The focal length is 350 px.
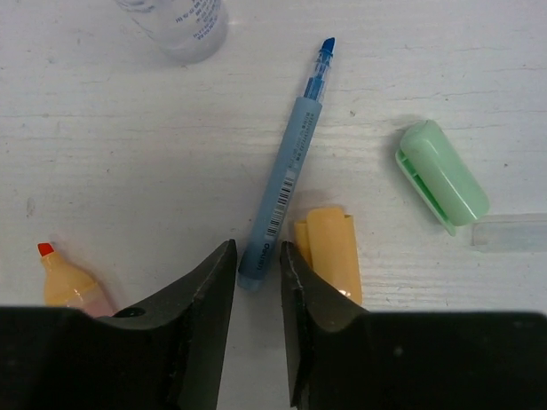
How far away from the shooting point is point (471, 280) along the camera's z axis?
0.488 ft

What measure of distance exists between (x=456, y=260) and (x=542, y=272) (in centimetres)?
3.7

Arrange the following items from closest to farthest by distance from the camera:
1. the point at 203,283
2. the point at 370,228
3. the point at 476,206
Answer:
the point at 203,283 < the point at 476,206 < the point at 370,228

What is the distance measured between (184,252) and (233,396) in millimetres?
70

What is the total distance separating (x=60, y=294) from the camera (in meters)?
0.144

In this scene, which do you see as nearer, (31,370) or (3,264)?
(31,370)

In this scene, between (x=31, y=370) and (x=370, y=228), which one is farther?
(x=370, y=228)

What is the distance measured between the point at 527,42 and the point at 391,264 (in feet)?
0.346

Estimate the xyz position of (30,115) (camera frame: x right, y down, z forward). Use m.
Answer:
(-0.105, -0.039, 0.150)

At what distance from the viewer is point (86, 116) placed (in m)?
0.149

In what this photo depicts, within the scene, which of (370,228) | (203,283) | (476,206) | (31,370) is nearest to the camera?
(31,370)

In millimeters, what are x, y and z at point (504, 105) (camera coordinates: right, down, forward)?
(95, -41, 143)

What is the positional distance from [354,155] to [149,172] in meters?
0.088

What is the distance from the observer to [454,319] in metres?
0.034

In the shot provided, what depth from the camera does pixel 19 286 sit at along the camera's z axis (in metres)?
0.156

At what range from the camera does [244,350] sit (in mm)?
155

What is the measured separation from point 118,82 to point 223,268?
95mm

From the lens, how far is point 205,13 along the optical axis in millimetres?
117

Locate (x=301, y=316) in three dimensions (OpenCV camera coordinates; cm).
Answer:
(0.6, 2.4, 7.5)

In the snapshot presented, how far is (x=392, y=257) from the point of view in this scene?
149 mm

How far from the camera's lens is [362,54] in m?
0.144

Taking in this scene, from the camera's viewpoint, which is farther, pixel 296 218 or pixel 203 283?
pixel 296 218

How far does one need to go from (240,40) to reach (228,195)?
65 millimetres
